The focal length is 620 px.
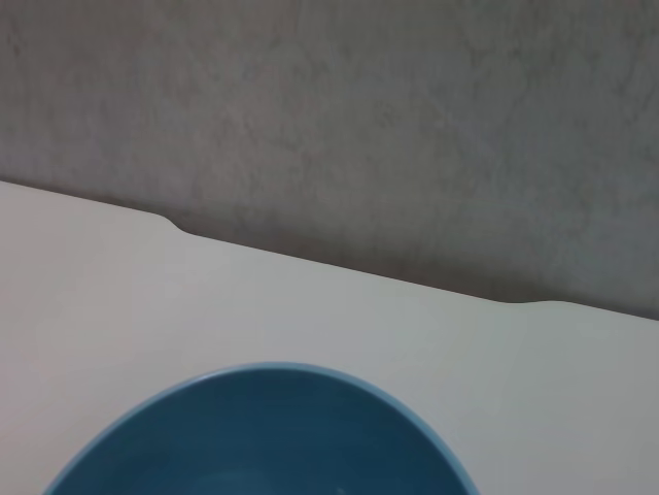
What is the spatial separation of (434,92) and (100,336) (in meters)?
0.326

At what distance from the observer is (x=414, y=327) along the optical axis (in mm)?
511

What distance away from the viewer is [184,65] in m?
0.590

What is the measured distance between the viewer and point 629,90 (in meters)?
0.450

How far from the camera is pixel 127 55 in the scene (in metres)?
0.613

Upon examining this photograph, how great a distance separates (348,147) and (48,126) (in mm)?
366

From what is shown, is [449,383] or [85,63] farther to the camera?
[85,63]

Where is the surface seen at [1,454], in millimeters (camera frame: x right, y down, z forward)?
(-201, 123, 378)

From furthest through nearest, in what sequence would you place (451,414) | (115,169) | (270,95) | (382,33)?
(115,169) → (270,95) → (382,33) → (451,414)

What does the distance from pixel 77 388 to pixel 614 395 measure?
1.232 feet

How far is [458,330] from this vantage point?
0.511m

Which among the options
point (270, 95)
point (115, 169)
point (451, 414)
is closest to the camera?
point (451, 414)

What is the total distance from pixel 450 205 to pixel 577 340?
0.152 meters

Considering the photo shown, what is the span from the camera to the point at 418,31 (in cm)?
48.6

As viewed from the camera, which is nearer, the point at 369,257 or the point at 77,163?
the point at 369,257

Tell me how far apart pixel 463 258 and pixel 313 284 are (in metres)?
0.139

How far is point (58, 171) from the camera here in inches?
29.02

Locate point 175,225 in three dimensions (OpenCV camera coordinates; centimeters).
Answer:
(-17.1, -2.5, 66.4)

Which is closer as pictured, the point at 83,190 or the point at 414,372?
the point at 414,372

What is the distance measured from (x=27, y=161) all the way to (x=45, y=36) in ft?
0.553

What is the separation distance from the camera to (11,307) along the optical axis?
517 millimetres

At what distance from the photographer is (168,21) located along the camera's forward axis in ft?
1.885

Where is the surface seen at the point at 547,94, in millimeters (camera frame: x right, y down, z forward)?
(158, -116, 471)
